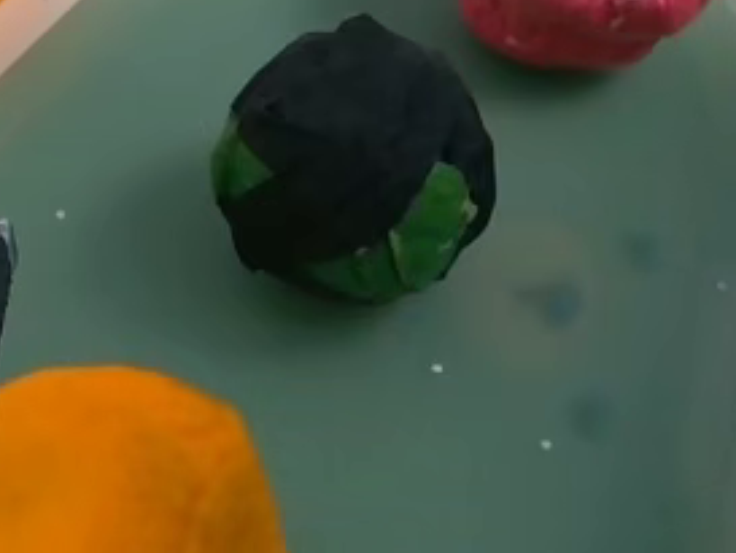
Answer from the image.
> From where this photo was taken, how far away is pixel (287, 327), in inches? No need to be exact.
Estimated at 9 in.
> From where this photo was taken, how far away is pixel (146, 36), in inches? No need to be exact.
Estimated at 11 in.
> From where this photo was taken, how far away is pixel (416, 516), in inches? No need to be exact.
Estimated at 9 in.
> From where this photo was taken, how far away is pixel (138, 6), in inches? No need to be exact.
Estimated at 12 in.
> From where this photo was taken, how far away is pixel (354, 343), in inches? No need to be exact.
Estimated at 9 in.
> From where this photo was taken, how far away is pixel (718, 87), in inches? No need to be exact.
Estimated at 12 in.
